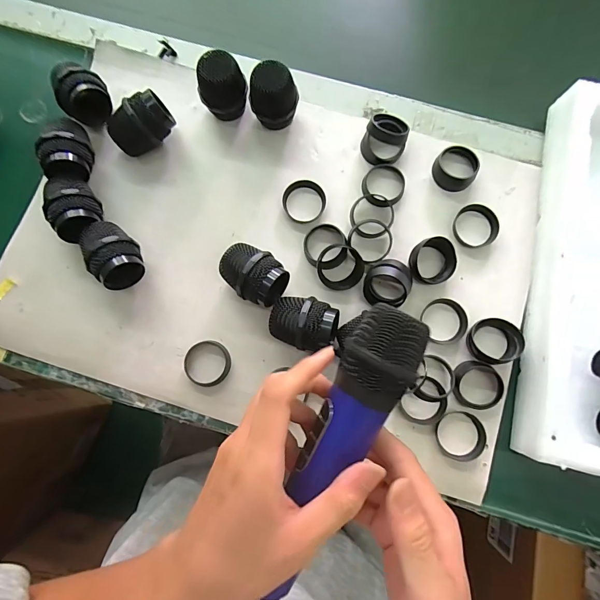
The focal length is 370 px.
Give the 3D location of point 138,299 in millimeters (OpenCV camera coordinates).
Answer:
(-162, 0, 374)

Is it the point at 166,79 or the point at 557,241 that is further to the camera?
the point at 166,79

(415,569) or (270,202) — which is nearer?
(415,569)

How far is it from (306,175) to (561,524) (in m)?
0.414

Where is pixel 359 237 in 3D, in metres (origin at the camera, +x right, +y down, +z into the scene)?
(0.060, -0.064, 0.378)

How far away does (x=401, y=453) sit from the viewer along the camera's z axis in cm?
24.2

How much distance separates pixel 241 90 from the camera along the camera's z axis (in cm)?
37.1

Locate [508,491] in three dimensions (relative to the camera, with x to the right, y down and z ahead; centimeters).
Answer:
(19.2, 17.7, 34.2)

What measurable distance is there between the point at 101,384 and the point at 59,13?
1.385 ft

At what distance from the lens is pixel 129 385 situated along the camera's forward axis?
1.187 feet

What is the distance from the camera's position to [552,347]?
0.321 m

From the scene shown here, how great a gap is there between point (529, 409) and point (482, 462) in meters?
0.065

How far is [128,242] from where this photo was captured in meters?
0.350

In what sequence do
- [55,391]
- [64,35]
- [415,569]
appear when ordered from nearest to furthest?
[415,569] < [64,35] < [55,391]

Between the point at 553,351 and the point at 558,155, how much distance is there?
0.192 m

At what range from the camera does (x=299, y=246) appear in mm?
380

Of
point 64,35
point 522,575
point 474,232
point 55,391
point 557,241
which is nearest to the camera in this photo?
point 557,241

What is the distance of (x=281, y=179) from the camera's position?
395mm

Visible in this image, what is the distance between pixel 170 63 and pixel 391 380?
1.379 feet

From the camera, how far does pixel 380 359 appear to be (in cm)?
21.9

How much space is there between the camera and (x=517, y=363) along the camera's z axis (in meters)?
0.359

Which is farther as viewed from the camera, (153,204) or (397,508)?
(153,204)

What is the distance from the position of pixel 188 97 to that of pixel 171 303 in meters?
0.228
